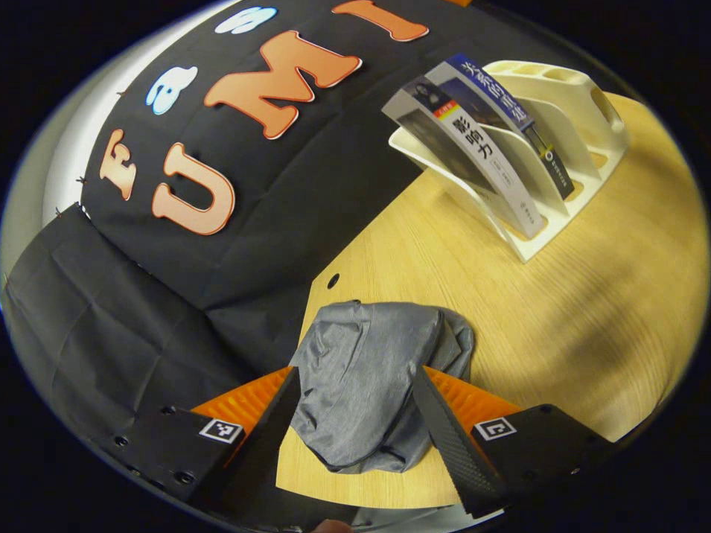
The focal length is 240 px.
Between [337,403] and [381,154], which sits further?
[381,154]

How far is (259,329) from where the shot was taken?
945mm

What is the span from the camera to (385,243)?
1.915 feet

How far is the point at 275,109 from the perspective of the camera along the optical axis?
48.2cm

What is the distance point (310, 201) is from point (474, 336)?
0.616 metres

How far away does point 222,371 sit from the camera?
0.776 m

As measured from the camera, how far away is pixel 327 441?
216mm

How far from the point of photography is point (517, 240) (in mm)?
255

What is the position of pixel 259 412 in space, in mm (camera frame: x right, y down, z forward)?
(-43, 74, 81)

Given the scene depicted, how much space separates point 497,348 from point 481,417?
0.166m

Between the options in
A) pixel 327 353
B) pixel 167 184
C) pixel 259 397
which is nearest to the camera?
pixel 259 397

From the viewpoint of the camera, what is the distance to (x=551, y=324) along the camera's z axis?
16.9 centimetres

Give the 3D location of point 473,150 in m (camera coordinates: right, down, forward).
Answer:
(0.116, -0.130, 0.187)

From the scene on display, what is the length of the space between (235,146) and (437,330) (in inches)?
27.79

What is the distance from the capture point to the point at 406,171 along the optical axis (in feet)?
2.149

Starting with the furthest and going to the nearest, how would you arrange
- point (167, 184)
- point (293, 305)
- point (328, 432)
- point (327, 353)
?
1. point (293, 305)
2. point (167, 184)
3. point (327, 353)
4. point (328, 432)

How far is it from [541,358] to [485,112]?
0.342 m

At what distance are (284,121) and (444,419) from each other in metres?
0.717

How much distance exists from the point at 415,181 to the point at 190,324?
1100 mm

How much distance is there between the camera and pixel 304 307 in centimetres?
96.5

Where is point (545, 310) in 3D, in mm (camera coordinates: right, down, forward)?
(196, 50, 183)

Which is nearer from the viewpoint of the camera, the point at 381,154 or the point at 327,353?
the point at 327,353

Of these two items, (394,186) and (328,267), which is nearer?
(394,186)
